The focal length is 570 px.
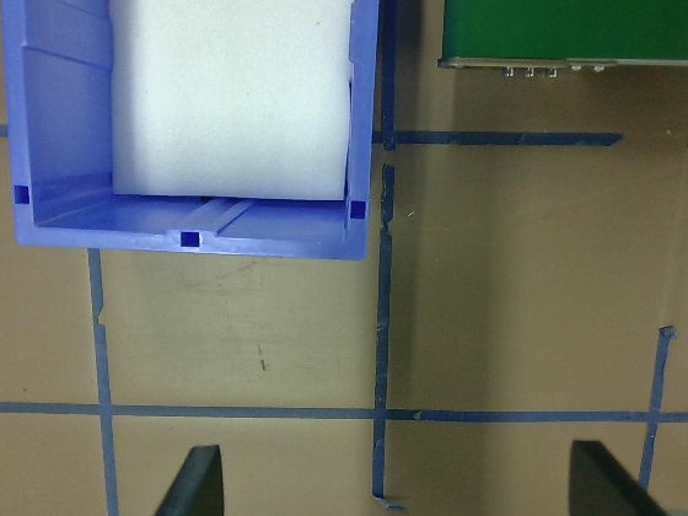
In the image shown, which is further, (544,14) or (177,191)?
(177,191)

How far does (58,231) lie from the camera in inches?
13.16

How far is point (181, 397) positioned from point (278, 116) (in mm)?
262

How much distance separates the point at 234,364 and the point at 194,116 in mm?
212

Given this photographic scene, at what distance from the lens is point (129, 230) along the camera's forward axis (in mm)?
337

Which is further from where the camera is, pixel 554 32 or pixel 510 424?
pixel 510 424

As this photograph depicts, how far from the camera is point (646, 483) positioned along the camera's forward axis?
1.689ft

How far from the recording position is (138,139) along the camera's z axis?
0.42m

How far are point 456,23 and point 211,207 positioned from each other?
0.21 metres

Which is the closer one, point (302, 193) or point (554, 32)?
point (554, 32)

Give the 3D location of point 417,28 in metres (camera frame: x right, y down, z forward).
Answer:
(0.055, -0.173, 0.428)

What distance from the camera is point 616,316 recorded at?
0.48 meters

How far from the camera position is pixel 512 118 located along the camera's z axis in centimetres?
44.1

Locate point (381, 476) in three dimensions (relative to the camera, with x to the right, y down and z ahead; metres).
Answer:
(0.034, 0.199, 0.519)

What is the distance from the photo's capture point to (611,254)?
0.47 m

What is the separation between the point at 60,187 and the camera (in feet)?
1.17

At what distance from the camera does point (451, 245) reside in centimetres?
46.7

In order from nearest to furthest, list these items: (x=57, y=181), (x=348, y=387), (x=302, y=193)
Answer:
(x=57, y=181) < (x=302, y=193) < (x=348, y=387)

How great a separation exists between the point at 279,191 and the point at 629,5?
0.873 feet

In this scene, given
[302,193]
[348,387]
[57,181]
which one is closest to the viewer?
[57,181]

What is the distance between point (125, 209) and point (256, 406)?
8.26 inches

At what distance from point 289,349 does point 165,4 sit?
0.29 metres

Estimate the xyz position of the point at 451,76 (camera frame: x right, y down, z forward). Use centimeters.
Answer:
(8.3, -14.0, 43.6)
